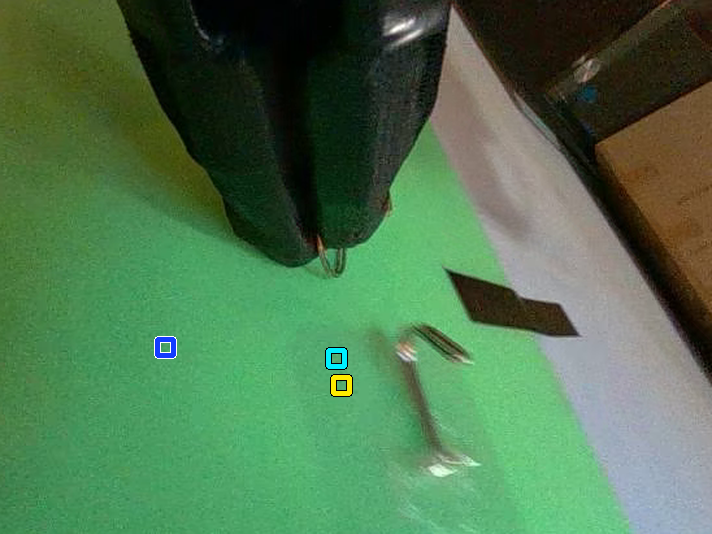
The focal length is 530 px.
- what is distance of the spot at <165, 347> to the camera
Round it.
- About 7cm.
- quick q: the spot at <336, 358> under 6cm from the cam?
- no
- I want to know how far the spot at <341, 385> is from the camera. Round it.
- I'd say 9cm.
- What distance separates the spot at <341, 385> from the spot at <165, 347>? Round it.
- About 3cm.
